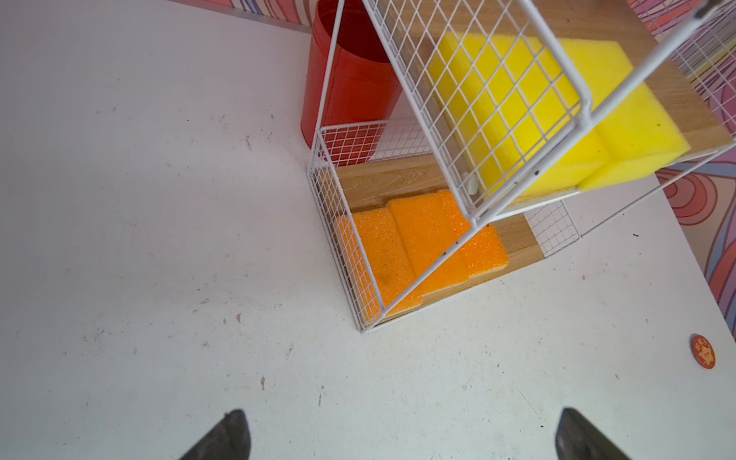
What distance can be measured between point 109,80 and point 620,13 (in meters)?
0.549

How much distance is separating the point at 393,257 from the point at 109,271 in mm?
271

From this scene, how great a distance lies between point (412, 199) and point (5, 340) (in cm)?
38.7

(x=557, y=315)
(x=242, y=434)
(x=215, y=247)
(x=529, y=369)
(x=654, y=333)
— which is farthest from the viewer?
(x=654, y=333)

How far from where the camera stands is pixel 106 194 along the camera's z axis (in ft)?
1.219

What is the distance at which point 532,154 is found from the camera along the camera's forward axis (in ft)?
0.453

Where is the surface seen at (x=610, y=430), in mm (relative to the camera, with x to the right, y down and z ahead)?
(313, 242, 406)

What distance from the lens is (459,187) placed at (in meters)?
0.178

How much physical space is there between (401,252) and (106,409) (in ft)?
0.955

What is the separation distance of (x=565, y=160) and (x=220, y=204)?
35.0 centimetres

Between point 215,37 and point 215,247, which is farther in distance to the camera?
point 215,37

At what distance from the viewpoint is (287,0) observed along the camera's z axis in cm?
54.2

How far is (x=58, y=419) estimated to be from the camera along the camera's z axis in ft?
0.957

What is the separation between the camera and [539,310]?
452 mm

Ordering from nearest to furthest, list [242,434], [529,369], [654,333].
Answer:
1. [242,434]
2. [529,369]
3. [654,333]

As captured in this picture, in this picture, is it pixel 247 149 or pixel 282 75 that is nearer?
pixel 247 149

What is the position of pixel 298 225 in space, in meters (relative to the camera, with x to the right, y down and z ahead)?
(-0.079, -0.005, 0.412)

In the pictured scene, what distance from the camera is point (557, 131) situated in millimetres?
121

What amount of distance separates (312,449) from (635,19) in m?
0.495

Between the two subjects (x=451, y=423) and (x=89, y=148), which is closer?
(x=451, y=423)

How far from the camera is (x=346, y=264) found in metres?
0.382

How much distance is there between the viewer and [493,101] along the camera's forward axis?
0.149 metres

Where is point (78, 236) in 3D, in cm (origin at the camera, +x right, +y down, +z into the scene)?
(-26.6, 0.7, 34.8)
